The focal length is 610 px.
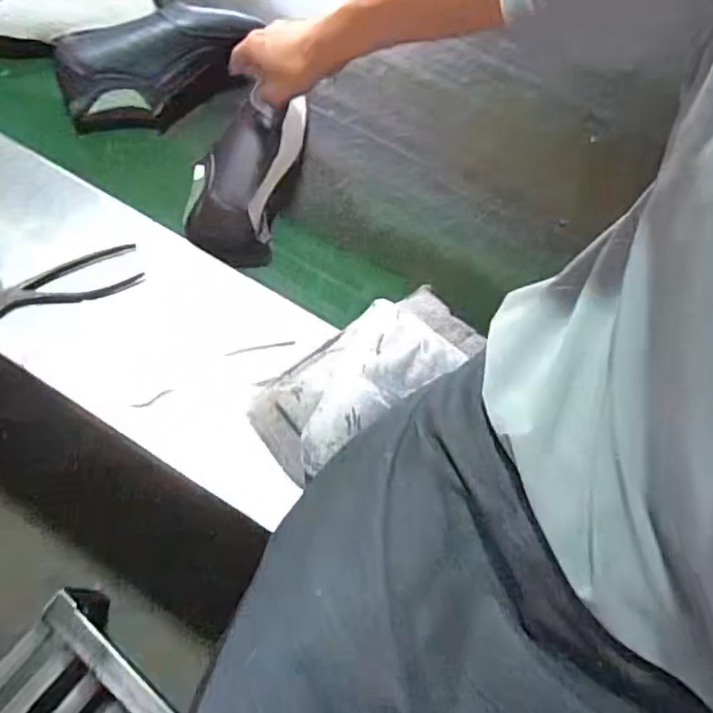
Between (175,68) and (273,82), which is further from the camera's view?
(175,68)

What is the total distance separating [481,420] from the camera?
467 mm

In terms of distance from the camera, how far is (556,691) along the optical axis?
430 millimetres

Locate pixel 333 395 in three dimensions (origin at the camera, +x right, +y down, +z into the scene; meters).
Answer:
(-0.023, 0.036, 0.584)

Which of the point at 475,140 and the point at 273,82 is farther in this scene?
the point at 475,140

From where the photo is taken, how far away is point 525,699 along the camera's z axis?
1.427ft

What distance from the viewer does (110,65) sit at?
0.746 meters

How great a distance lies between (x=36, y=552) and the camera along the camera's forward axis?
1.344 meters

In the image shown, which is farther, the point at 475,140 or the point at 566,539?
the point at 475,140

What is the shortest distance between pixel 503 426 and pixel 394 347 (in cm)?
21.8

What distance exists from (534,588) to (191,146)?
2.538 ft

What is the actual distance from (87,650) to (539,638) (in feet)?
2.526

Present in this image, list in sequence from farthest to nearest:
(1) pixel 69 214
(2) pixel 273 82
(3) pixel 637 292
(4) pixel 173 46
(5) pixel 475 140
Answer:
1. (5) pixel 475 140
2. (4) pixel 173 46
3. (1) pixel 69 214
4. (2) pixel 273 82
5. (3) pixel 637 292

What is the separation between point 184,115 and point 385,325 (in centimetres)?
43.0

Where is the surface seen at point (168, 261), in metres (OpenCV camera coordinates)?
(-0.219, -0.111, 0.680)

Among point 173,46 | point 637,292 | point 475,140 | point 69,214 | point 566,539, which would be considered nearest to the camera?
point 637,292

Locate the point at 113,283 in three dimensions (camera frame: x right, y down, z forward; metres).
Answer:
(-0.273, -0.083, 0.654)

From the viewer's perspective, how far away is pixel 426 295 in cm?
71.7

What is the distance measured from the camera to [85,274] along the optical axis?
654 millimetres

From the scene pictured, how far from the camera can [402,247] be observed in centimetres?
78.2

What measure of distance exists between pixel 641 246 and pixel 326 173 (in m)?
0.551

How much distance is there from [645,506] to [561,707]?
0.171 m

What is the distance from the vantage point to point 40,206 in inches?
26.68
